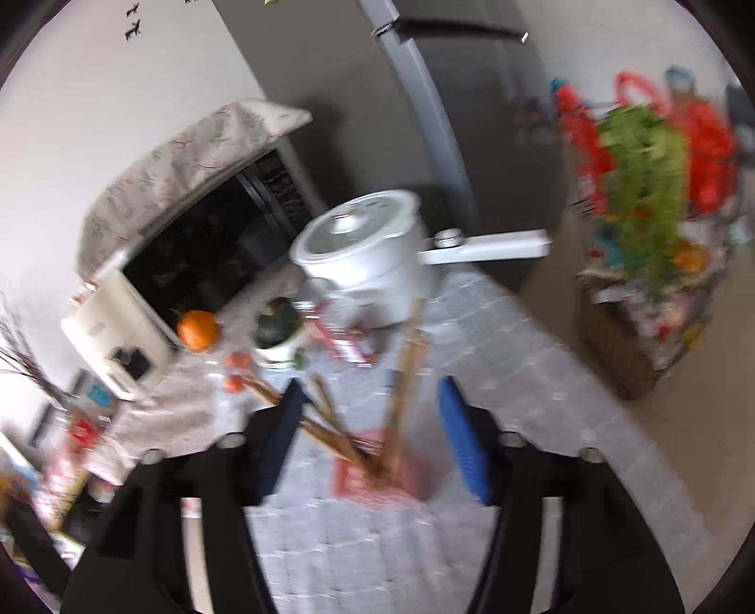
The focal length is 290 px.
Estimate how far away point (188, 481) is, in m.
0.063
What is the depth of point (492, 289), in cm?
49.1
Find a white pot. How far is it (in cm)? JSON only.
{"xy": [368, 246], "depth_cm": 41.2}
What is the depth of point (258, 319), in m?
0.540
